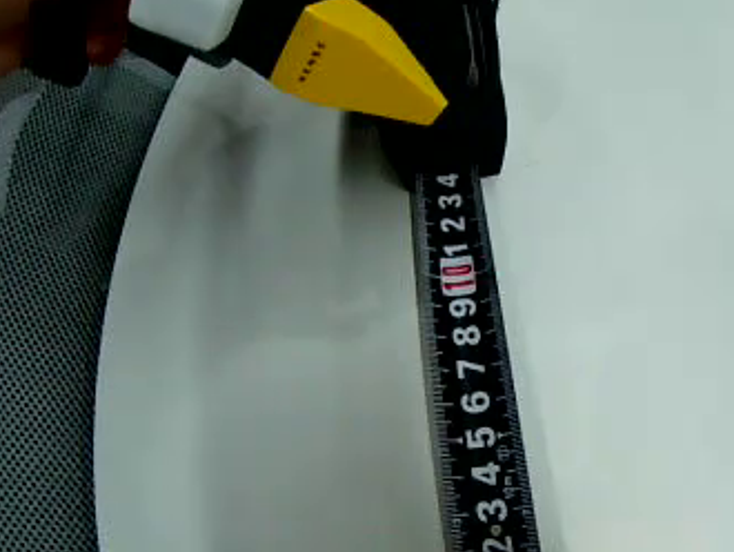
[INFO] depth reading for the surface at (726, 450): 4.0 inches
[INFO] the surface at (450, 508) depth (from camera): 4.2 inches
[INFO] viewer distance to the surface at (577, 346): 5.2 inches
[INFO] closer one (the surface at (299, 174), the surface at (405, 76)): the surface at (405, 76)
[INFO] viewer distance to the surface at (150, 286): 8.3 inches
